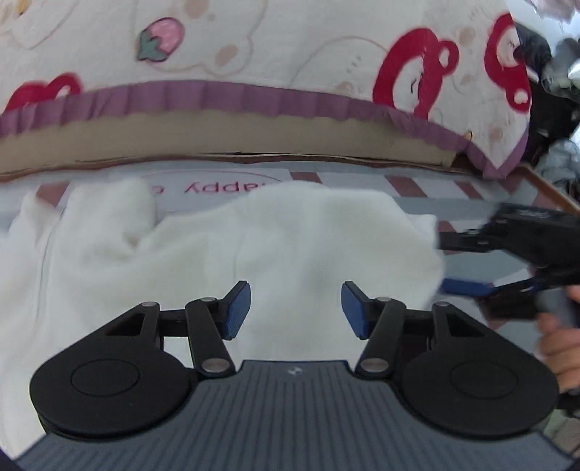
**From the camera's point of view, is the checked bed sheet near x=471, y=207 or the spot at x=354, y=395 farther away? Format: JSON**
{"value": "checked bed sheet near x=471, y=207"}

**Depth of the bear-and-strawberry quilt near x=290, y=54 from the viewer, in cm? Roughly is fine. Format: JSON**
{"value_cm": 35}

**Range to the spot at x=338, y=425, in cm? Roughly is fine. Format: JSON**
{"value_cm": 4}

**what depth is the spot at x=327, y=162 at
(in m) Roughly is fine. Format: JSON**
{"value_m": 0.53}

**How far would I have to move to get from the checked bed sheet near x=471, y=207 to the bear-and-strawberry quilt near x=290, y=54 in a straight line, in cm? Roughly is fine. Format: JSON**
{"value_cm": 46}

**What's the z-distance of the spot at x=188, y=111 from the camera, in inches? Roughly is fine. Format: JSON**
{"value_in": 15}

